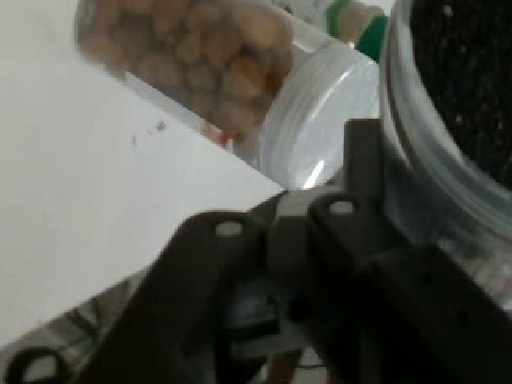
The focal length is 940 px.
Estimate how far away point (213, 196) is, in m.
0.605
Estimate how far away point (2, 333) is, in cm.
47.2
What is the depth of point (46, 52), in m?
0.404
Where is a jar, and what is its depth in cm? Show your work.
Pixel: (245, 72)
Edges: (186, 123), (261, 2)
Span in the image = sqrt((261 - 186)**2 + (123 - 2)**2) = 142 px
Physical span ~ 6.0 cm
Distance from the camera = focal length * physical span / span in the image = 940 * 6.0 / 142 = 39.7 cm
